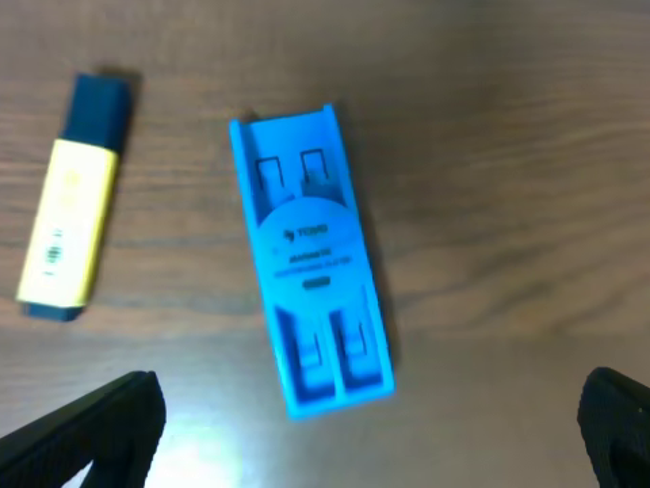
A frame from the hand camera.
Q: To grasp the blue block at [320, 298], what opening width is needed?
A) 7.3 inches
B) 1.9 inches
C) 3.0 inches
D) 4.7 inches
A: B
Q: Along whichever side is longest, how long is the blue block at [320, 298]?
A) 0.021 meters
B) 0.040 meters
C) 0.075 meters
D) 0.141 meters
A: D
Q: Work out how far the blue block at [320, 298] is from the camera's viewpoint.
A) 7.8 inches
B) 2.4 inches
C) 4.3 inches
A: A
